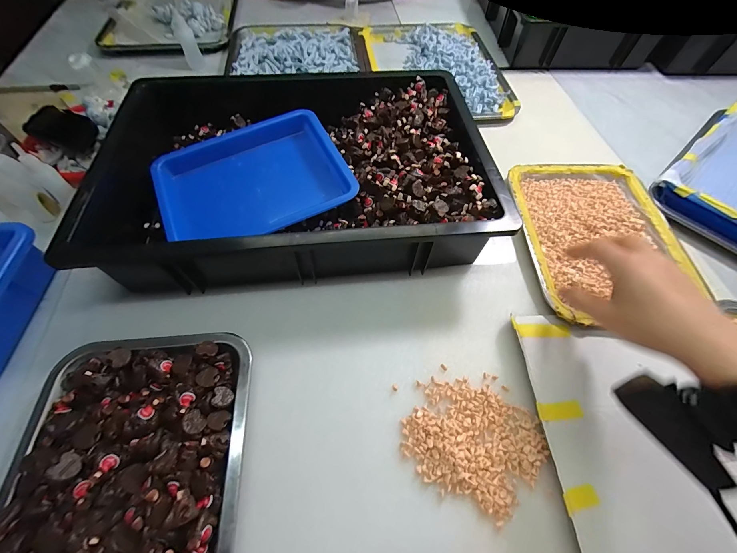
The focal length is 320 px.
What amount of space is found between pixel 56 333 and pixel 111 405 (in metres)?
0.14

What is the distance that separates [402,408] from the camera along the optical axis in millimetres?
311

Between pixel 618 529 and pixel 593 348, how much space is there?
15.5 centimetres

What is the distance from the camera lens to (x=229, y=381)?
296mm

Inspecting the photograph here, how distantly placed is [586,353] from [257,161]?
1.494 ft

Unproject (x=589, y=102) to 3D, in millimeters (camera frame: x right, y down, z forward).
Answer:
(425, -336, 608)

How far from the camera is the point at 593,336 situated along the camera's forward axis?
346 millimetres

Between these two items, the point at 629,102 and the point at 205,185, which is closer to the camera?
the point at 205,185

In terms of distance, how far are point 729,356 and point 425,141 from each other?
341mm

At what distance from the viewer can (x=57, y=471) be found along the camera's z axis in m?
0.23

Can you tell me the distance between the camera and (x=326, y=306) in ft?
1.15

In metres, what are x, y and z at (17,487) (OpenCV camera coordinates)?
(-0.268, 0.162, 0.241)

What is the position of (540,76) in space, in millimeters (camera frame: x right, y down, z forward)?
(359, -418, 659)

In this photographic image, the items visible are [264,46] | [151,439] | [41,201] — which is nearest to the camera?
[151,439]

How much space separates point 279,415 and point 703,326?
320 millimetres

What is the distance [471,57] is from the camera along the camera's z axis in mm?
640

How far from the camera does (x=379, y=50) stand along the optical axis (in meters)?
0.68

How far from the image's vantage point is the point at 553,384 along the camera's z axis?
32.1cm

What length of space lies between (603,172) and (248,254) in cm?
52.1

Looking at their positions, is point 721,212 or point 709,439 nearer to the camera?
point 709,439

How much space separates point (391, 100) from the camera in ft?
1.55

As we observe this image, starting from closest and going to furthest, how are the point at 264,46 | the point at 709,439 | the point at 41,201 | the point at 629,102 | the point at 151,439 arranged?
the point at 709,439
the point at 151,439
the point at 41,201
the point at 629,102
the point at 264,46

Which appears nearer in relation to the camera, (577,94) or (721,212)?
(721,212)
